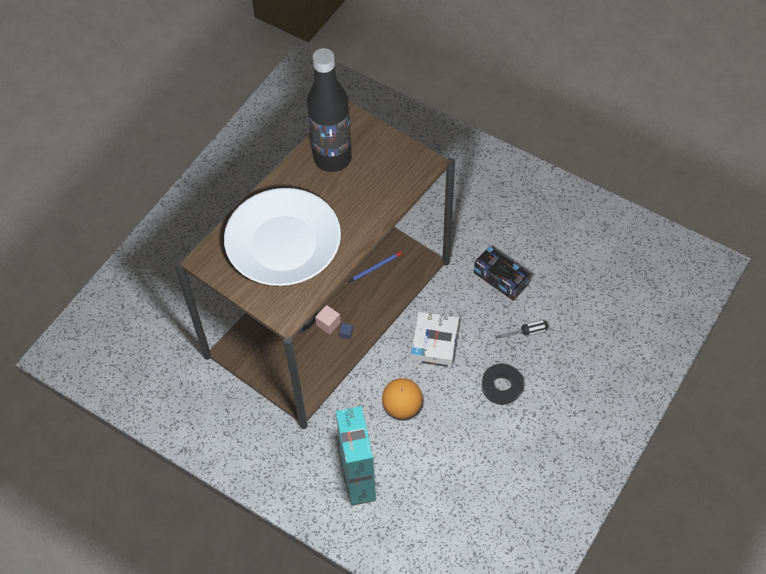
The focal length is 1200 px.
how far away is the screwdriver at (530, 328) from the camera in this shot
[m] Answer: 2.02 m
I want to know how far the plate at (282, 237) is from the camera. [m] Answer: 1.79 m
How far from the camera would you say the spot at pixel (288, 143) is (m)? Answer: 2.26 m
